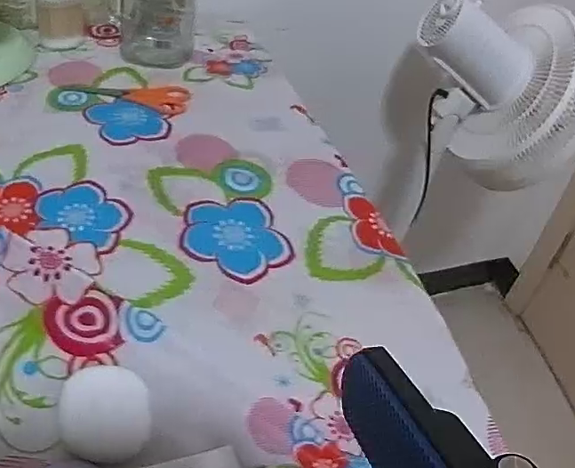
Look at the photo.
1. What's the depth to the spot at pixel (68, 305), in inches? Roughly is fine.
About 12 inches.
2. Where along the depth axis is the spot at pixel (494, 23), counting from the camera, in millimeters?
About 672 millimeters.
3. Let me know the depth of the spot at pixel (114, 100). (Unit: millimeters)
About 493 millimeters.
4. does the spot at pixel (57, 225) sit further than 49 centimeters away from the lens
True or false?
False.
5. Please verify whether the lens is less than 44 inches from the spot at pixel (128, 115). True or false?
True.
